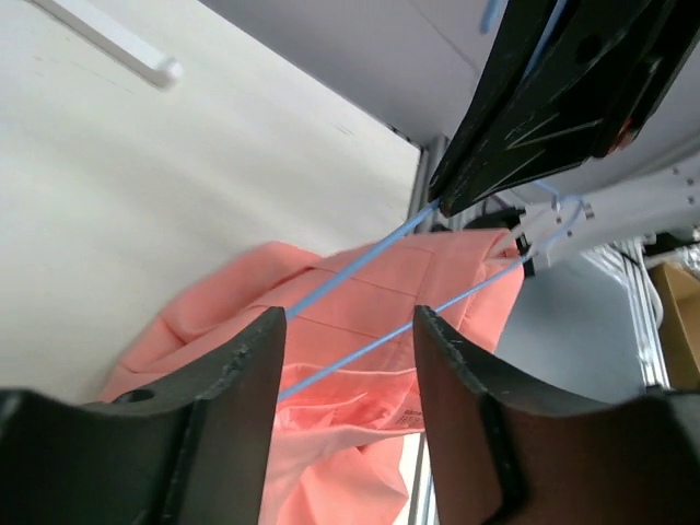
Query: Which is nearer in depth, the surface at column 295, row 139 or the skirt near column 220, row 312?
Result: the skirt near column 220, row 312
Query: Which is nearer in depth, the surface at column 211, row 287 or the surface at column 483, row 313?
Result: the surface at column 483, row 313
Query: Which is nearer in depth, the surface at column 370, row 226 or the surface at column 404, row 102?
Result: the surface at column 370, row 226
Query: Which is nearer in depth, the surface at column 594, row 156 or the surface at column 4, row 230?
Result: the surface at column 594, row 156
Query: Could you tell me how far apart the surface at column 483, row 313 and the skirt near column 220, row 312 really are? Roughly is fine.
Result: 24 cm
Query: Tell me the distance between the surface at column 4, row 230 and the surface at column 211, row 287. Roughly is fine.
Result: 17 cm
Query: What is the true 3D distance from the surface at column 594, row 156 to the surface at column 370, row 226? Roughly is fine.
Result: 39 cm
